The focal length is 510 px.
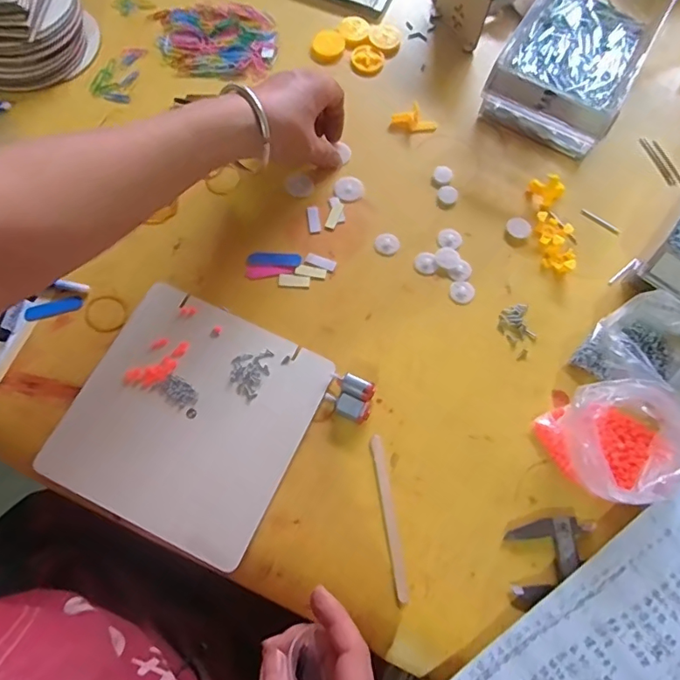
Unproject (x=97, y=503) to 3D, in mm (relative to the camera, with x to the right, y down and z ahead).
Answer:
(-185, 125, 388)

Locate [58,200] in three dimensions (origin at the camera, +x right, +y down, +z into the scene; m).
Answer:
(-0.168, -0.083, 0.304)

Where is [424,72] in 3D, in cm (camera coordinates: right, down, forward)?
(9.2, -29.0, 54.9)

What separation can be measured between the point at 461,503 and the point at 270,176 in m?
0.345

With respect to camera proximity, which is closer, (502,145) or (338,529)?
(338,529)

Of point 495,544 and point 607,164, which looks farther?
point 607,164

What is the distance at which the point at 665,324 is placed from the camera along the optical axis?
43.0 cm

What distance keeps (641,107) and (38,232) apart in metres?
0.594

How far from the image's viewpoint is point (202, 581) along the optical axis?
17.15 inches

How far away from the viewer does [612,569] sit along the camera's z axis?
1.197ft

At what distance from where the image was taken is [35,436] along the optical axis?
1.342 ft

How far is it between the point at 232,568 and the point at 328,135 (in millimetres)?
396

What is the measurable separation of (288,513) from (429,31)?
1.760 feet

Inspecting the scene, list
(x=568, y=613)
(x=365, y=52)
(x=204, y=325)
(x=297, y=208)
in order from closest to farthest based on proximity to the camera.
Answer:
(x=568, y=613) → (x=204, y=325) → (x=297, y=208) → (x=365, y=52)

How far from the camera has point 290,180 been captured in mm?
491

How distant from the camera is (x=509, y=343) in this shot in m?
0.441

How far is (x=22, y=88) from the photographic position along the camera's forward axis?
51.8 cm

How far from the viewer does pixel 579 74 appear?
21.15 inches

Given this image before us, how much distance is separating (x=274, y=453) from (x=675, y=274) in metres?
0.352

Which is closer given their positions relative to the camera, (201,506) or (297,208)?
(201,506)

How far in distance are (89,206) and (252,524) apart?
24.9cm

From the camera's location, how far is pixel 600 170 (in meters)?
0.512

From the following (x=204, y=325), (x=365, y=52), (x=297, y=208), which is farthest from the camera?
(x=365, y=52)
